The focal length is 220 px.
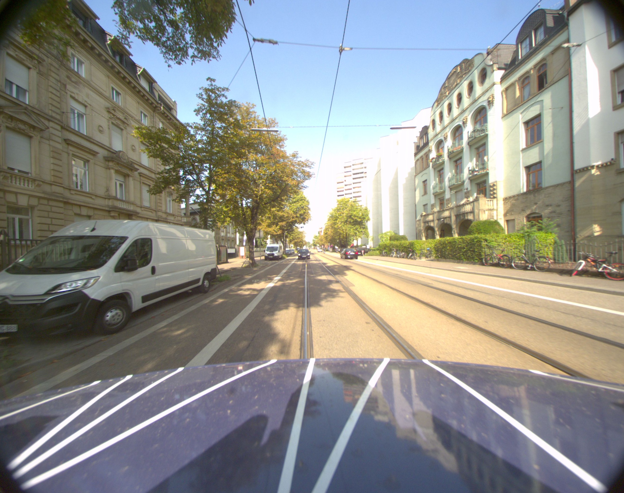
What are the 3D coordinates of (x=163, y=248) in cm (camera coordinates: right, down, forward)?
(-412, 0, 602)

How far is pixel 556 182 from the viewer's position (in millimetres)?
14822

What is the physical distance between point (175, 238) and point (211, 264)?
96.9 inches

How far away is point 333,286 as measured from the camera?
9.21 m

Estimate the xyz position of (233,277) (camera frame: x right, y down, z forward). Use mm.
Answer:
(-5099, 1835, 14026)

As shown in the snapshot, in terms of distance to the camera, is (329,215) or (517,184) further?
(329,215)

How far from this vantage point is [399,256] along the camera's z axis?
1022 inches

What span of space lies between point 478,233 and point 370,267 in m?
7.76

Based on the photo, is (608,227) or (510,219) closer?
(608,227)

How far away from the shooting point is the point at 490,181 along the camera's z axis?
19.4 m

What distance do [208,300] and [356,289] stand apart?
213 inches

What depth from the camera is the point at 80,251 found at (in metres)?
4.61

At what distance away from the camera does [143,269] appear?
5.30m

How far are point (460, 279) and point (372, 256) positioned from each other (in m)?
23.7

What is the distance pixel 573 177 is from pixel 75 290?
23.5 meters

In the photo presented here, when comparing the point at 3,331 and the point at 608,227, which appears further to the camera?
the point at 608,227

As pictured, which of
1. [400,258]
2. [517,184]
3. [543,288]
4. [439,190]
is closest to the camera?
[543,288]

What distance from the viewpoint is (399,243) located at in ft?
87.6

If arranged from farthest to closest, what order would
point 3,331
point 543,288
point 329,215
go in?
point 329,215 → point 543,288 → point 3,331

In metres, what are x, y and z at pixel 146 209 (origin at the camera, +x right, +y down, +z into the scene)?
(-15.59, -3.65, 20.48)

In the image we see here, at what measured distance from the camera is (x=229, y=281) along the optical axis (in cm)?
1137

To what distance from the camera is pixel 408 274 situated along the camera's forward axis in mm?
12199

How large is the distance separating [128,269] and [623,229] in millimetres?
22252
